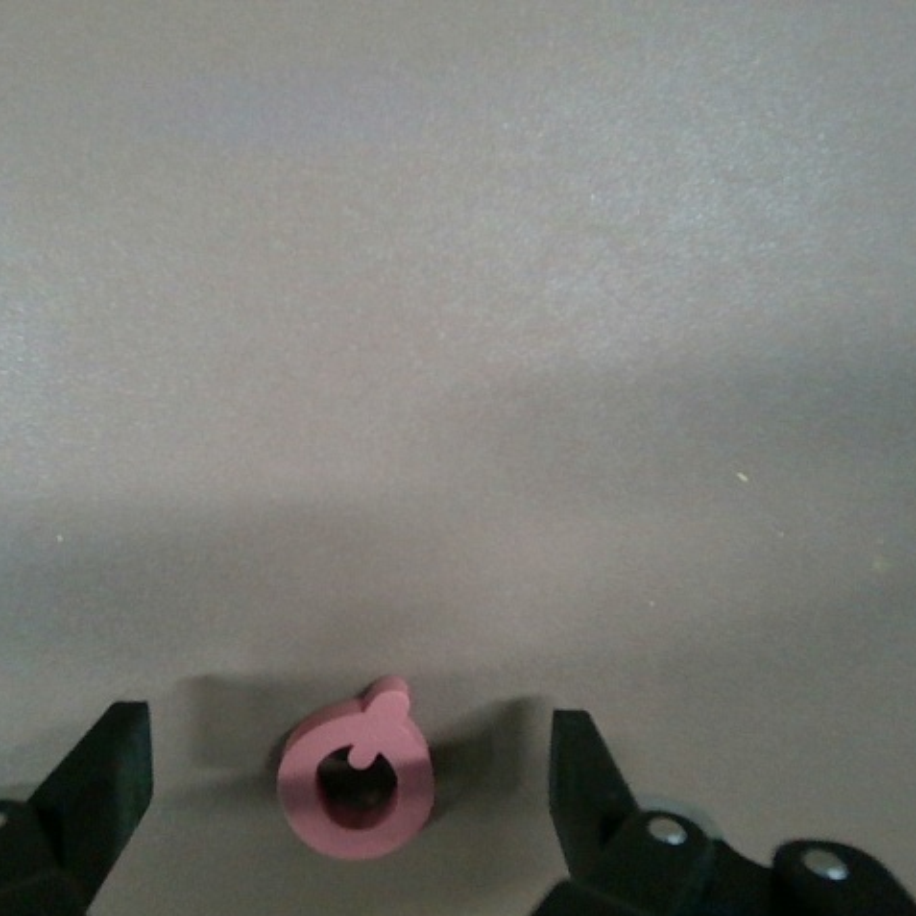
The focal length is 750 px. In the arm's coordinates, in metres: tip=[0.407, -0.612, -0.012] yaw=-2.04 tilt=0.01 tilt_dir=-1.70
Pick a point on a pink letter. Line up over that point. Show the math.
Pink letter: at (356, 774)
Where the gripper would land: (351, 750)
Gap right in the picture ≈ 0.001 m
Gap up in the picture ≈ -0.004 m
Picture right, in the arm's axes = (cos(yaw), sin(yaw)) = (cos(-2.04), sin(-2.04)) = (-0.452, -0.892)
Picture up, in the arm's axes = (-sin(yaw), cos(yaw)) = (0.892, -0.452)
Move = gap right * picture right + gap up * picture up = 0.001 * (-0.452, -0.892) + (-0.004) * (0.892, -0.452) = (-0.004, 0.001) m
Goal = tip + move = (0.407, -0.612) + (-0.004, 0.001) = (0.403, -0.611) m
Distance to move = sqrt((-0.004)^2 + 0.001^2) = 0.004 m
Lined up already (within 0.02 m)? 0.004 < 0.02, so yes
